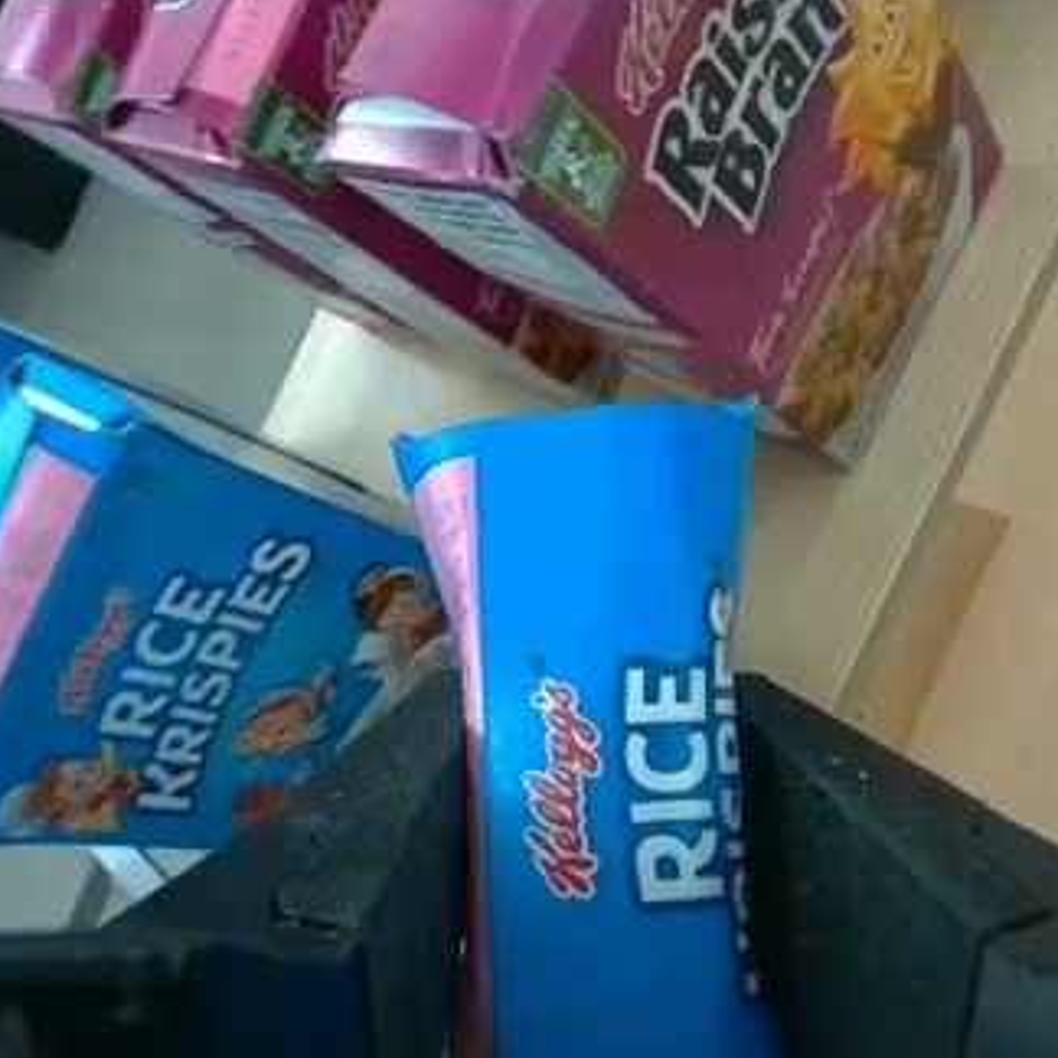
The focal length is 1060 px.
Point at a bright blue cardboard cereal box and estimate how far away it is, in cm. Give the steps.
Location: (161, 622)
Opposite edges: (61, 841), (246, 467)
Apparent size = √((246 - 61)² + (841 - 467)²) = 417 px
True size ≈ 7.2 cm
Depth = focal length × true size / apparent size = 1060 × 7.2 / 417 = 18.3 cm
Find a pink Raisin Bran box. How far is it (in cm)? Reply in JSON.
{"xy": [664, 119], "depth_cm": 14.3}
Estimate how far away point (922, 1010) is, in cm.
6.4
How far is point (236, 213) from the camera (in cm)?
20.7
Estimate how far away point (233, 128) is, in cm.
16.3
